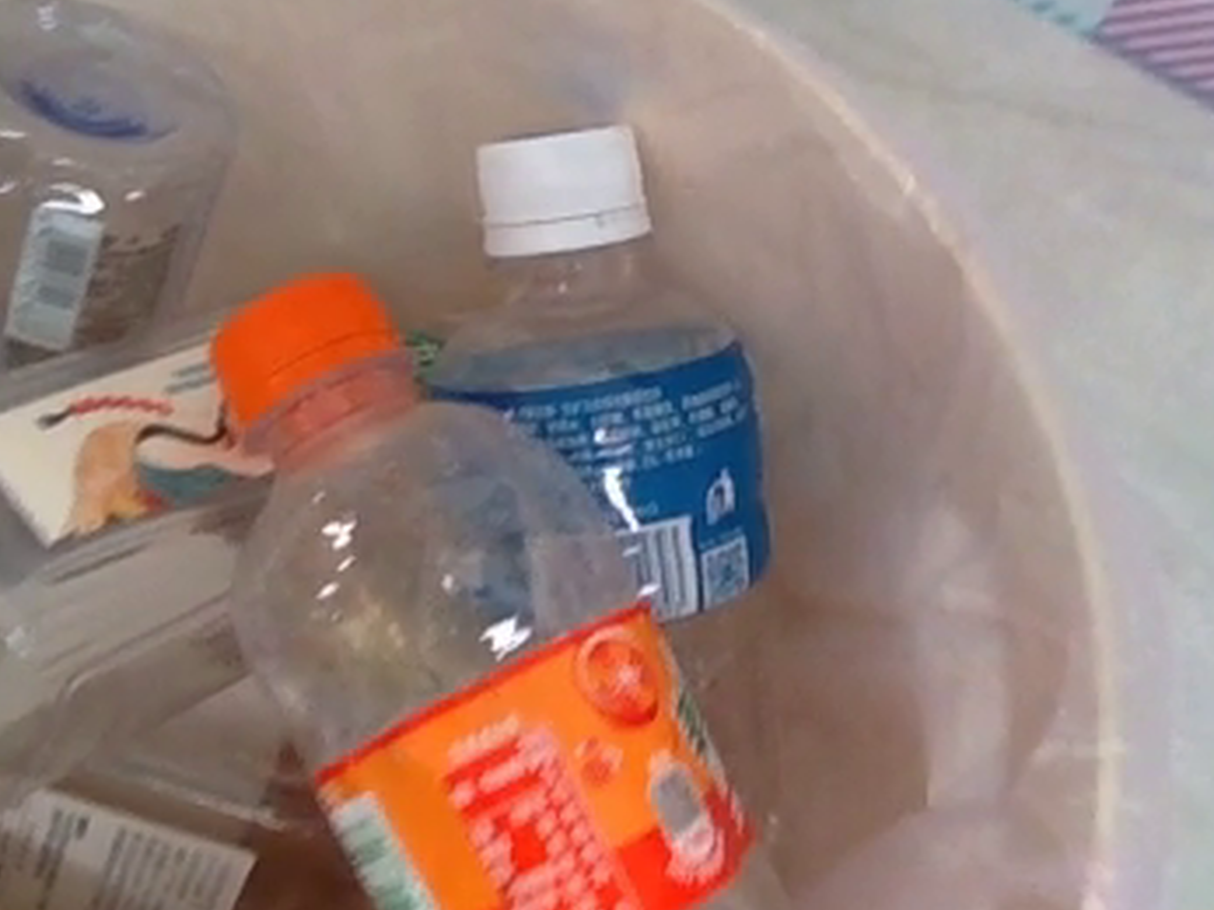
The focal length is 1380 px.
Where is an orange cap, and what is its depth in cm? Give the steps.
Pixel: (309, 344)
Opposite edges: (217, 380), (376, 299)
Size in the image = √((376 - 217)² + (380 - 299)²) = 178 px
Actual size ≈ 2.8 cm
Distance from the camera = focal length × actual size / size in the image = 1380 × 2.8 / 178 = 21.7 cm
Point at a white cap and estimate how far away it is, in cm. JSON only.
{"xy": [565, 197], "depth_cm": 24.0}
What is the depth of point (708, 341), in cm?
24.8
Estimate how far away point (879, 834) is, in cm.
22.2
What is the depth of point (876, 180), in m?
0.218
